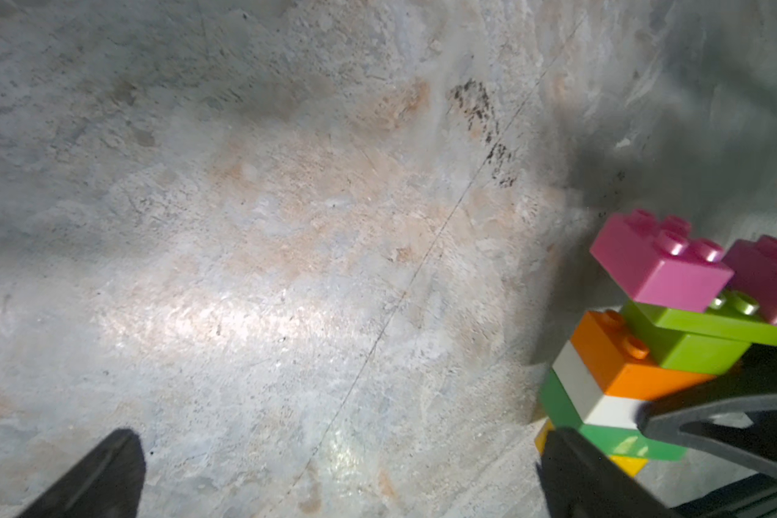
<question>Determine whether the orange block @ (614, 382) is within 9 cm of the end-effector fingertips. Return a boolean.</question>
<answer>False</answer>
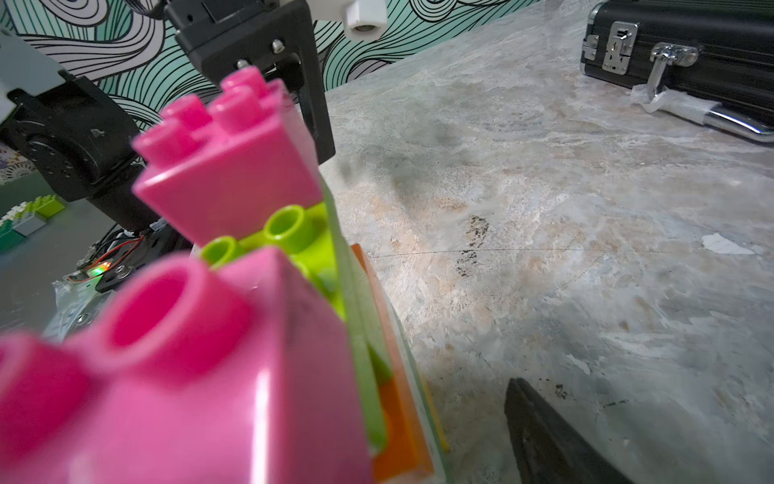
<question>Determine whether the pink bricks @ (234, 177) is within 5.9 cm of the end-effector fingertips. Return a boolean.</question>
<answer>False</answer>
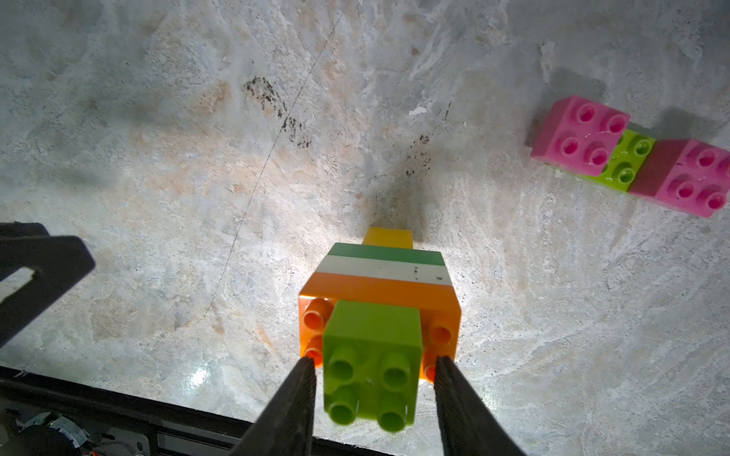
<question>Determine whether the small lime brick @ (370, 351) is within 1 cm of the end-effector fingertips. Return a boolean.</question>
<answer>False</answer>
